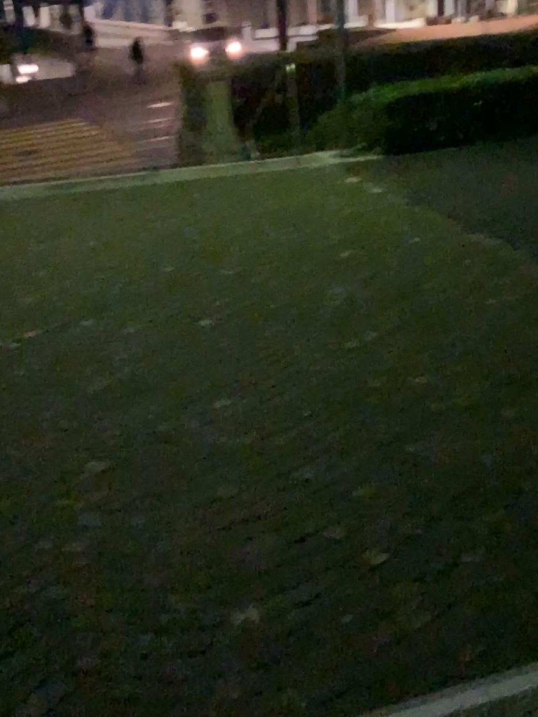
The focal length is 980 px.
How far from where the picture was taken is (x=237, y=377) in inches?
188

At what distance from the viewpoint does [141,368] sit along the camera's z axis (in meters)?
4.98

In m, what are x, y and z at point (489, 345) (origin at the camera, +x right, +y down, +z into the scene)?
(1.11, -0.07, 4.89)

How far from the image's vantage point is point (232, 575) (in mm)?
3161

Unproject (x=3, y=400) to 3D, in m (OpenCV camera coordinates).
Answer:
(-1.25, 0.20, 4.68)

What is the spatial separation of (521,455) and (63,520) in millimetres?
1740

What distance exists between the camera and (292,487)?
3682 mm

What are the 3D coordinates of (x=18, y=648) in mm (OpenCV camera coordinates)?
(-727, 839, 2881)

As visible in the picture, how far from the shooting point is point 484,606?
2.86 metres

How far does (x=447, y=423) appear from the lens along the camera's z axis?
4.08m

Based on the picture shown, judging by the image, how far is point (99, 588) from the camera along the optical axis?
3.14 metres

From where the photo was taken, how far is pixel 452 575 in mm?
3049

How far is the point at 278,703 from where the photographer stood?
2.54 metres
